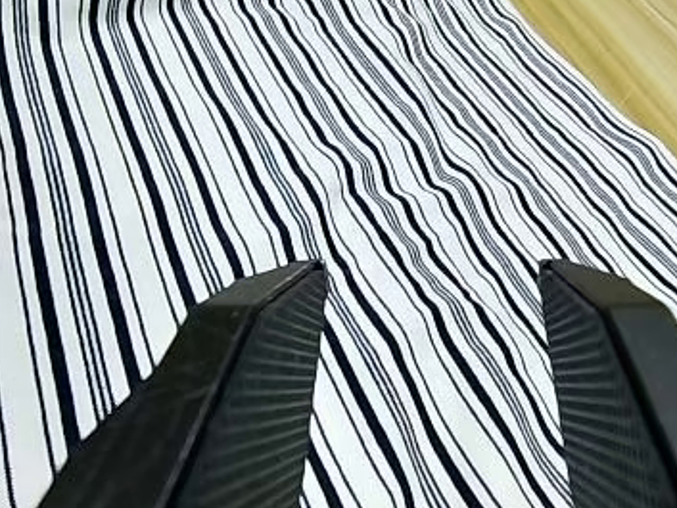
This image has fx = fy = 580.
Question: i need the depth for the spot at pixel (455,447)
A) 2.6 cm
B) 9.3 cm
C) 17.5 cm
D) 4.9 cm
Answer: C

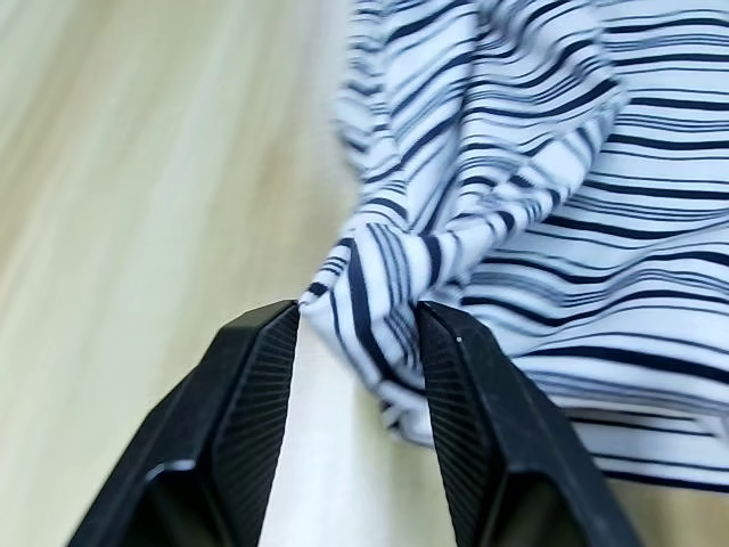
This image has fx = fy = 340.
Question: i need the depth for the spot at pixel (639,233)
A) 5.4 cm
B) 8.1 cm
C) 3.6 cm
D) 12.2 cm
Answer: D

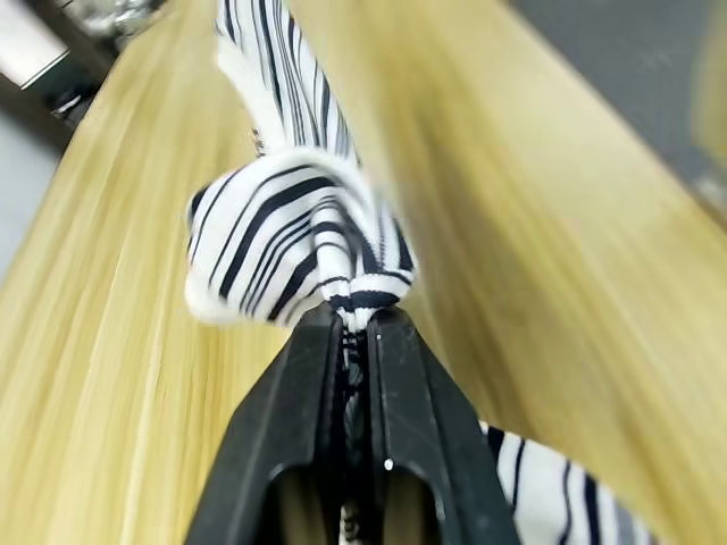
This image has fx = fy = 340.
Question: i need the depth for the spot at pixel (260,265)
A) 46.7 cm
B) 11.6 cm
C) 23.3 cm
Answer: B

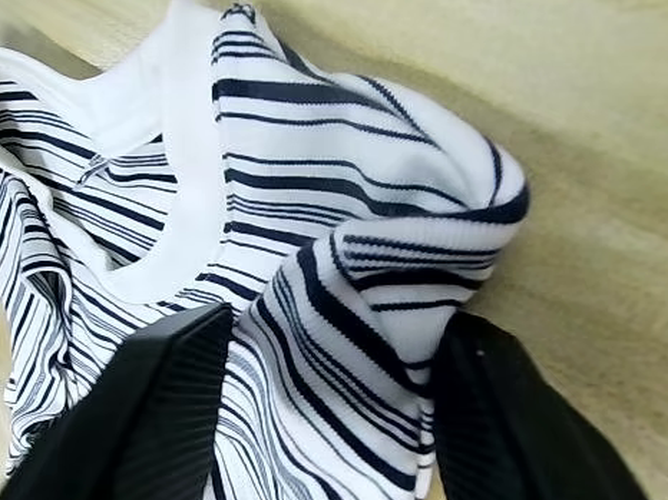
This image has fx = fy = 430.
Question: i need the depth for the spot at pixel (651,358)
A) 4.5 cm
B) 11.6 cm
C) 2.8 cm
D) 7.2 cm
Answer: D

